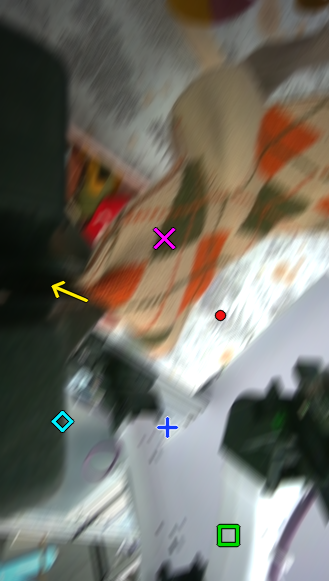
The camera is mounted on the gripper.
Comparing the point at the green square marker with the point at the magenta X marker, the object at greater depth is the point at the green square marker.
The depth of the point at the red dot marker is 650 mm.
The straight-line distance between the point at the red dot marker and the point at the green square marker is 424 mm.
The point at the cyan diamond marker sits 33 mm from the camera.
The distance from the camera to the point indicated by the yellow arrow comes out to 87 mm.
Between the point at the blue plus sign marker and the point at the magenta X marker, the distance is 771 mm.
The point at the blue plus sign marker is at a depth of 775 mm.
